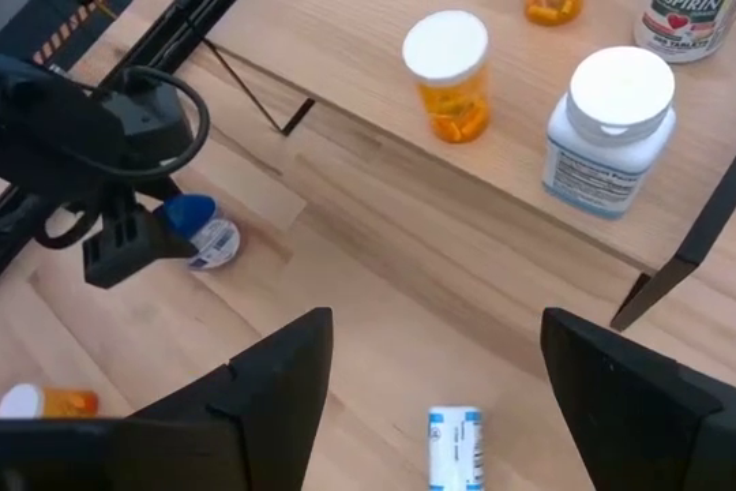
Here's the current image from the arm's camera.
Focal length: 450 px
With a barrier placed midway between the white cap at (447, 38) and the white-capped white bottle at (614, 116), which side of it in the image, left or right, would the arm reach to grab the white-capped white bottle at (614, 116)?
Right.

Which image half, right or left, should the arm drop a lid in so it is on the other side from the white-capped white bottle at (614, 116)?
Left.

